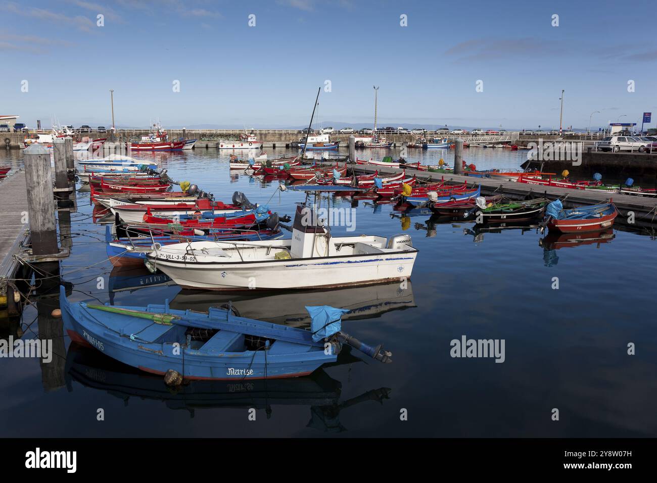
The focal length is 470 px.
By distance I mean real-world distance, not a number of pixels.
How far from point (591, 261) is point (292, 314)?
13.9m

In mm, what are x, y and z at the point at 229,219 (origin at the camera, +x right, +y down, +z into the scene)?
(-5033, -1146, 24000)

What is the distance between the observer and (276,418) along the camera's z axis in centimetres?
937

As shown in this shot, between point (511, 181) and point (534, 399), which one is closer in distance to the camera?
point (534, 399)

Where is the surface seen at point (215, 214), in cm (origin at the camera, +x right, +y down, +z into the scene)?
(-591, -138, 2455)

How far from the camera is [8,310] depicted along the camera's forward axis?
1352 cm

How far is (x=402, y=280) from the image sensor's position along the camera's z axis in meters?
17.6

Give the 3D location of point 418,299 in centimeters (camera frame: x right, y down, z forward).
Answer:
(305, 197, 1591)

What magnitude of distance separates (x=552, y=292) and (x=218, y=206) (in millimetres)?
17176

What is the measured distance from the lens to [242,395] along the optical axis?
1002cm

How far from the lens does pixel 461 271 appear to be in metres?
19.0

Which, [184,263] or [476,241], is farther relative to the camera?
[476,241]

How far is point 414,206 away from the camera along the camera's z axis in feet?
110

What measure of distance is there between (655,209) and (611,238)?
5.73 meters

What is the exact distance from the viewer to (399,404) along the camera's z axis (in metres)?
9.79

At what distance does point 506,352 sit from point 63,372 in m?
10.7

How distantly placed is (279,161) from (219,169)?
388 inches

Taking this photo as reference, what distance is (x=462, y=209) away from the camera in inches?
1256

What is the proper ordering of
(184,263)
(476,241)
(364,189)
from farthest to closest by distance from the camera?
(364,189)
(476,241)
(184,263)

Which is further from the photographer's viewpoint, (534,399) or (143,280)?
(143,280)

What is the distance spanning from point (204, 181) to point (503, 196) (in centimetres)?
3086

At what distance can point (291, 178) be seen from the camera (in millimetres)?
52844

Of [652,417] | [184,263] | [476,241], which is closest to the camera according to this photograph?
[652,417]
